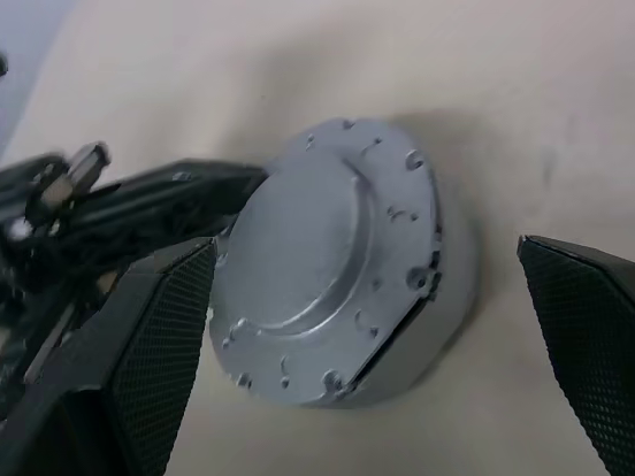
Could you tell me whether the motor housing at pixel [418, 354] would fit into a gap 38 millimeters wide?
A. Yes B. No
B. No

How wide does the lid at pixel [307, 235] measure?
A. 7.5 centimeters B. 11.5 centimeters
A. 7.5 centimeters

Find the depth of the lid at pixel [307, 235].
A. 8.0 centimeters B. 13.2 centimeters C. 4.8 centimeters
B. 13.2 centimeters

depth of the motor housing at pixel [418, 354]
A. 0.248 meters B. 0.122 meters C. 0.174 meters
B. 0.122 meters

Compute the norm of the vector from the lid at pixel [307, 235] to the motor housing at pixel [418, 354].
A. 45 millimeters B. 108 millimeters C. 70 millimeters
A. 45 millimeters

